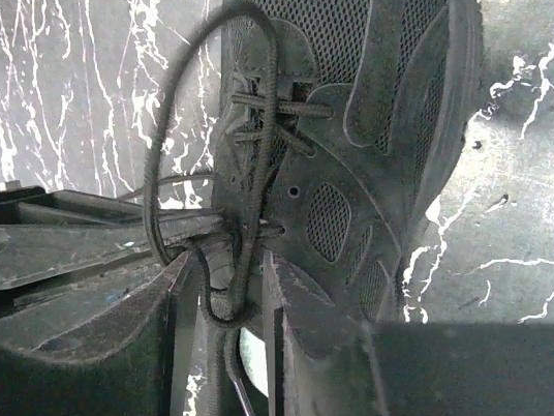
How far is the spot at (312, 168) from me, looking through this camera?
0.164 m
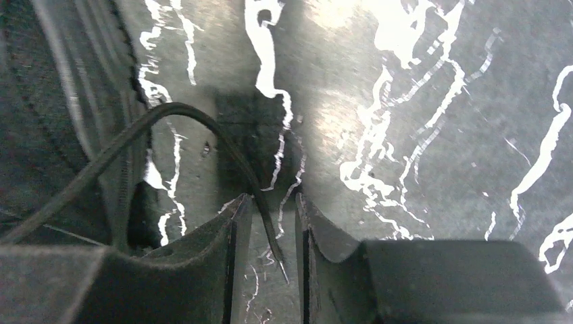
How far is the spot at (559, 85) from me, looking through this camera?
0.132 m
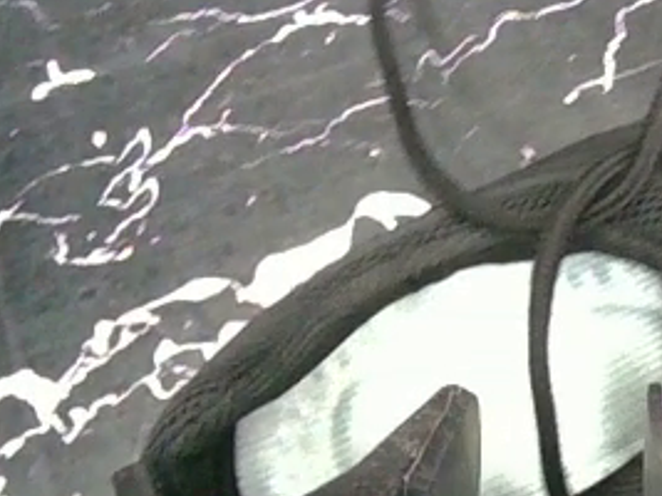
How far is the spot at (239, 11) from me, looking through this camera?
0.297 m
